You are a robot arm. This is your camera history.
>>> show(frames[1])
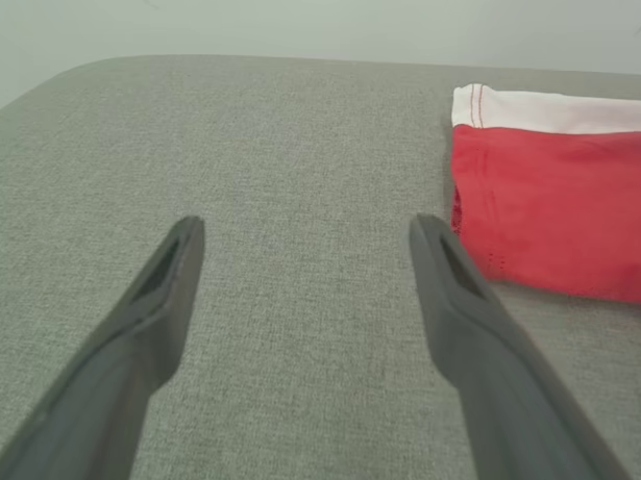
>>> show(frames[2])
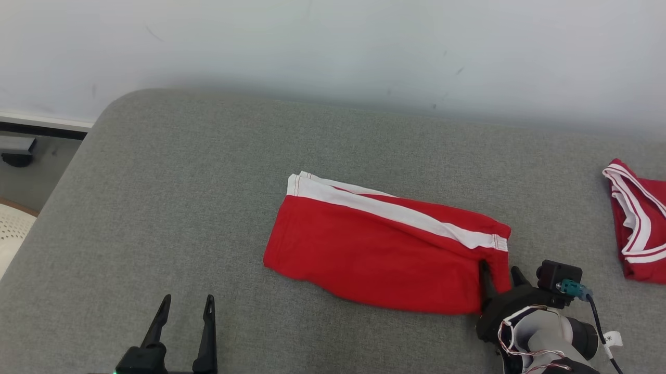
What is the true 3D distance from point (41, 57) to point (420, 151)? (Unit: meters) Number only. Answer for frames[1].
0.604
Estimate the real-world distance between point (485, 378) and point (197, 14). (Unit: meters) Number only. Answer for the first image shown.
0.642
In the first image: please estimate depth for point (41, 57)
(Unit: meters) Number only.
0.665
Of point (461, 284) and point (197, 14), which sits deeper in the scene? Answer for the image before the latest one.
point (197, 14)
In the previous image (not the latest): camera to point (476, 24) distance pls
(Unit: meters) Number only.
0.588
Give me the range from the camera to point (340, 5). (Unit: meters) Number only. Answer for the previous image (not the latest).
0.592
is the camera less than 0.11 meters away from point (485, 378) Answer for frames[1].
Yes
